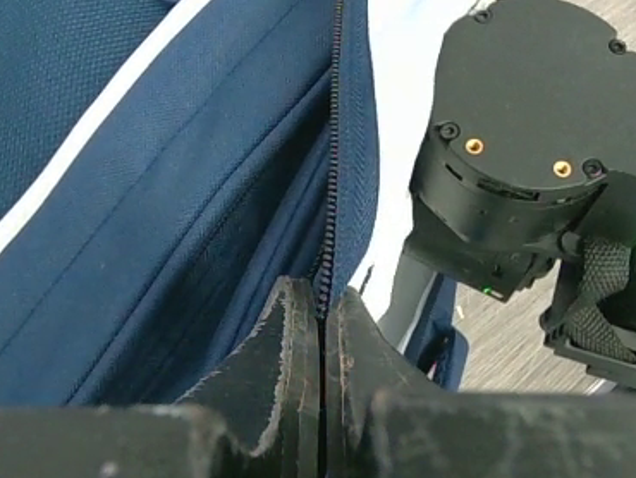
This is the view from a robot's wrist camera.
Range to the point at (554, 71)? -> About 16.7 centimetres
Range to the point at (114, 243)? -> About 16.8 centimetres
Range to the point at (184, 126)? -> About 17.8 centimetres
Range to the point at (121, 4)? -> About 19.8 centimetres
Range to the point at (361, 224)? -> About 14.0 centimetres
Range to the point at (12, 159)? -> About 18.6 centimetres
